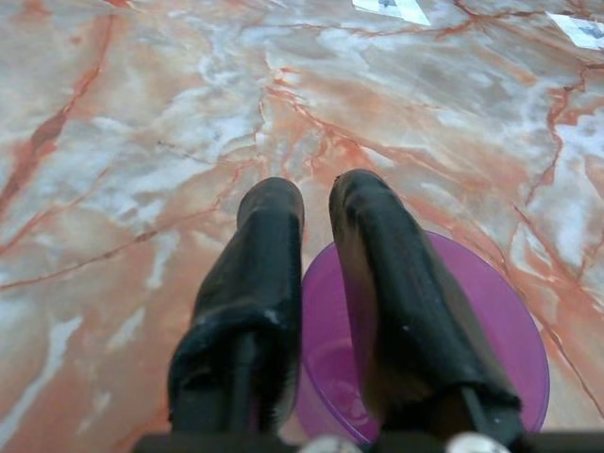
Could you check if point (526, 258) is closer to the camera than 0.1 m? no
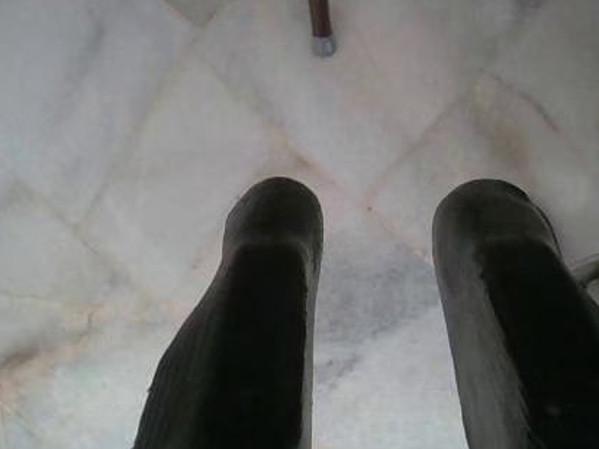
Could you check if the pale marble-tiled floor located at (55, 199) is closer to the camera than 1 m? yes
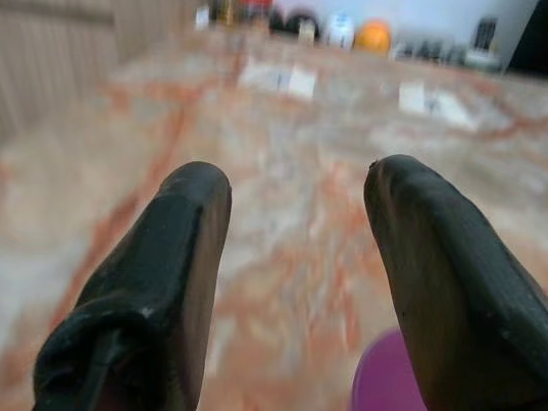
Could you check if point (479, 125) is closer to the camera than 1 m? yes
